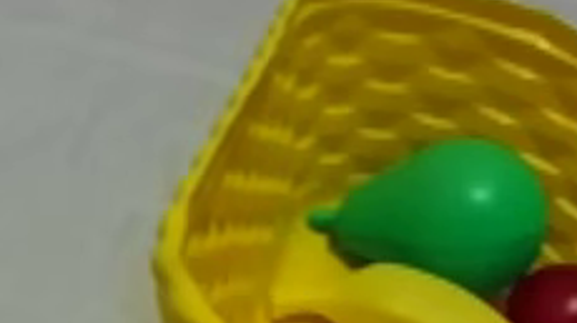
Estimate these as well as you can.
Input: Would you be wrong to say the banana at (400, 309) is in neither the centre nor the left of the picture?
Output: no
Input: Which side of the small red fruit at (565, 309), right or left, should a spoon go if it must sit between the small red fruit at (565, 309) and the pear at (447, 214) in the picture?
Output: left
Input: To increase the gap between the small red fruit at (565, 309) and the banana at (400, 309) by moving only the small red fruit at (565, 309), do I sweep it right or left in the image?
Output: right
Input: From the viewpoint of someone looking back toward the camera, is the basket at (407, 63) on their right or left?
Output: left
